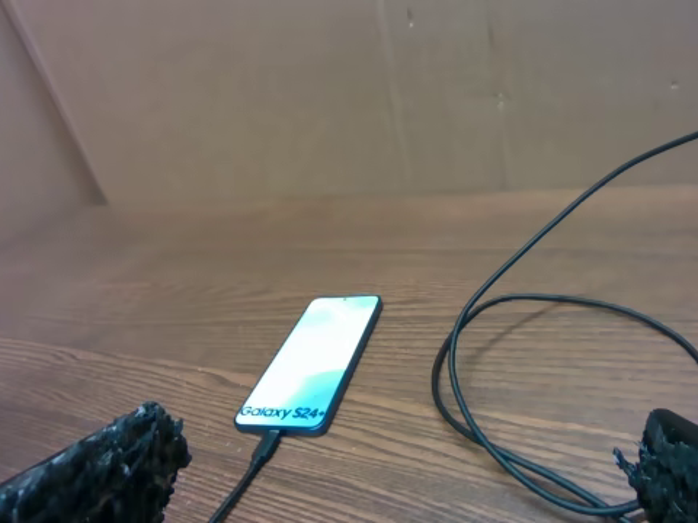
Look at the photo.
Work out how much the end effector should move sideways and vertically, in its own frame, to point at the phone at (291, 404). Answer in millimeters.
left by 92 mm; down by 170 mm

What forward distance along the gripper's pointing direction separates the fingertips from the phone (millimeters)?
199 mm

